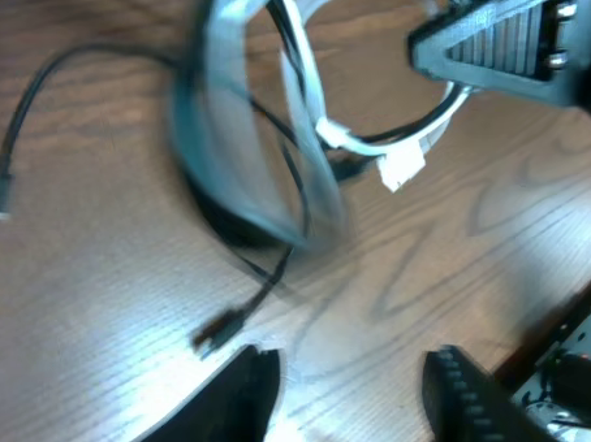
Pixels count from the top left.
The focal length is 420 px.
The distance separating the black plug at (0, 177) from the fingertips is 10.7 inches.
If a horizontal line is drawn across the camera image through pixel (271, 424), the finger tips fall above it.
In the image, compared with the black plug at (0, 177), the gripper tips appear lower.
